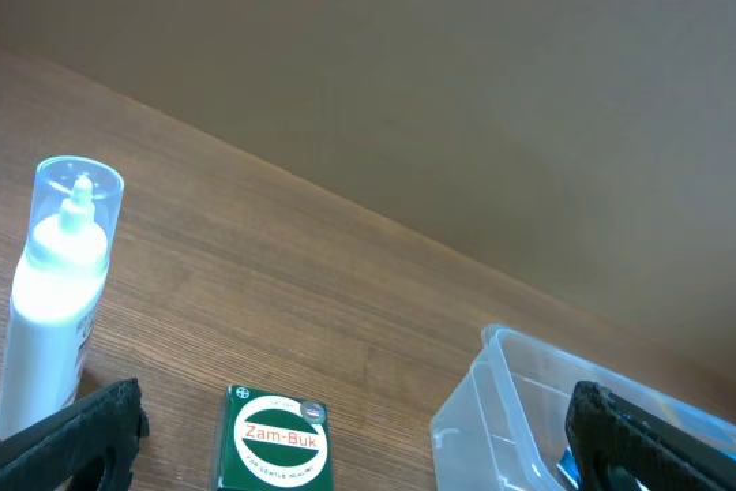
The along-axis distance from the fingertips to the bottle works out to 68 mm.
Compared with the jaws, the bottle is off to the left.
